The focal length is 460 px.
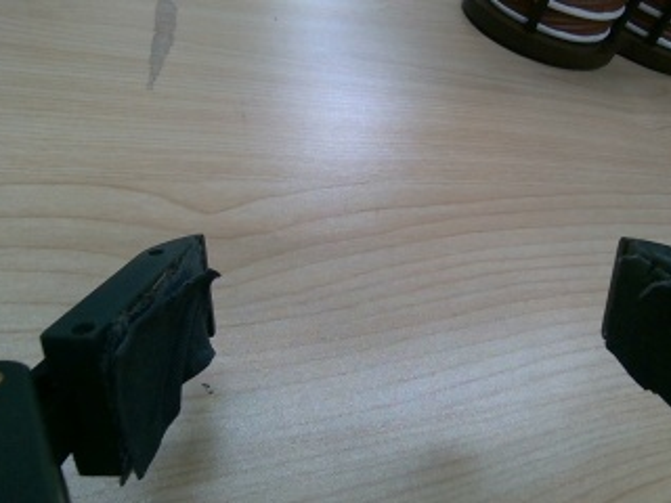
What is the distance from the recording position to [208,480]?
101 millimetres

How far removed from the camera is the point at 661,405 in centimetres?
13.2

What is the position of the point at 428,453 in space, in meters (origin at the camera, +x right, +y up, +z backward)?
(0.023, -0.051, -0.112)

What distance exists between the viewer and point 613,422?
126mm

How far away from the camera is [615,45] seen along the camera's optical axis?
27.9 centimetres

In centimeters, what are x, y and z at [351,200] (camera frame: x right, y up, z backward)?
(0.6, 1.9, -16.4)

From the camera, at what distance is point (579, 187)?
19.6 centimetres

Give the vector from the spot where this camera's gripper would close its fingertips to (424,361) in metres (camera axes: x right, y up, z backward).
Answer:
(0.009, -0.024, -0.016)

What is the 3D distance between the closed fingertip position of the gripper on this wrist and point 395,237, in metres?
0.046

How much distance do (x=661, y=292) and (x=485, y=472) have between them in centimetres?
6.4

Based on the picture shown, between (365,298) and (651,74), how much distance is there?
289mm

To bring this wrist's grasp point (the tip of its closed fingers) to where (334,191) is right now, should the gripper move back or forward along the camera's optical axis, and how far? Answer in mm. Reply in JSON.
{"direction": "forward", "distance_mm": 53}

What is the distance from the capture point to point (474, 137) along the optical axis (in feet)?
0.670

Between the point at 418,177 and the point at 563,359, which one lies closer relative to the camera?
the point at 563,359

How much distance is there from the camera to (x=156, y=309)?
0.073 meters

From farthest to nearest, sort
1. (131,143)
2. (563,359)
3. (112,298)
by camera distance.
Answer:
(131,143) > (563,359) > (112,298)

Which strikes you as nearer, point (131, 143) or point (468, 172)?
point (131, 143)

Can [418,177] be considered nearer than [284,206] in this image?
No

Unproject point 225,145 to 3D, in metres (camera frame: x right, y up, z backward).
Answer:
(-0.040, 0.039, -0.170)

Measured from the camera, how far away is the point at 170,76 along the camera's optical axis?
19.0 cm

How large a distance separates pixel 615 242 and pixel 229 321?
0.500 ft

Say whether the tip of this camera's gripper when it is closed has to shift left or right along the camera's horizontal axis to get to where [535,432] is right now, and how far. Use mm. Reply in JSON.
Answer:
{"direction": "right", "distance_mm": 38}

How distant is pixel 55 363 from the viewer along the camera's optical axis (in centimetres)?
6.3

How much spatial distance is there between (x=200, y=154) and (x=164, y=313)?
0.102m

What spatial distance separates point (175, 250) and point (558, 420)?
0.111 metres

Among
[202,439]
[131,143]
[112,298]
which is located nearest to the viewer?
[112,298]

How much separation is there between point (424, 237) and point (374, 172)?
3.5 cm
